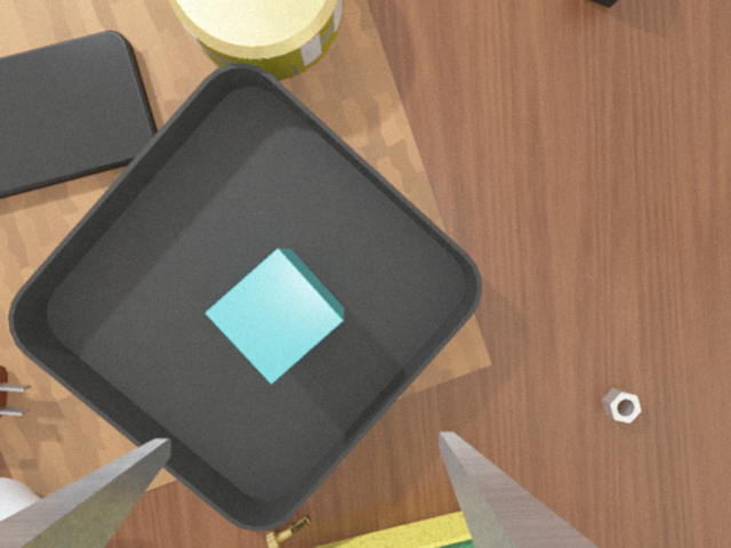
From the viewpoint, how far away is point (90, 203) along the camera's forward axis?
0.229 m

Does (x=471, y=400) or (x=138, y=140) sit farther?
(x=471, y=400)

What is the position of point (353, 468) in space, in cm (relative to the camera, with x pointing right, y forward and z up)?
(-0.7, 24.4, -11.3)

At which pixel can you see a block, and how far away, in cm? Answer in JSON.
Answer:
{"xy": [278, 313], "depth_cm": 19.0}

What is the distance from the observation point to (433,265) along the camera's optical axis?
236 millimetres

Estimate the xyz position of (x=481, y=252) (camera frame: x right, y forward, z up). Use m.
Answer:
(0.067, 0.240, 0.012)

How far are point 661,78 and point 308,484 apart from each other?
0.986 ft

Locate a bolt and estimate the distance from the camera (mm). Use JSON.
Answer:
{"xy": [281, 536], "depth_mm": 236}

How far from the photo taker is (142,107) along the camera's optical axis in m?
0.220

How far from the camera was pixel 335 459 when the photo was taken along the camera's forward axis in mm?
218

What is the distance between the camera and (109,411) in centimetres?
21.3

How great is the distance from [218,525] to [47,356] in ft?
0.434

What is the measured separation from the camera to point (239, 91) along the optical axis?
226 mm

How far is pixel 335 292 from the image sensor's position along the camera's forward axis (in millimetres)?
234

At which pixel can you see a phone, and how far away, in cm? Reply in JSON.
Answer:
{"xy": [71, 112], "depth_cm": 21.9}

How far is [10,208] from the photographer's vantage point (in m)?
0.228

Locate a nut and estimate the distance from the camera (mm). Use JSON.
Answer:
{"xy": [628, 408], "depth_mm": 244}

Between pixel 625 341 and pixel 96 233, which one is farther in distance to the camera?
pixel 625 341

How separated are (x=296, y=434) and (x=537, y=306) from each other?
15.7cm

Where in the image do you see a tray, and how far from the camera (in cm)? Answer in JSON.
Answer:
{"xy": [195, 248], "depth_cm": 23.0}
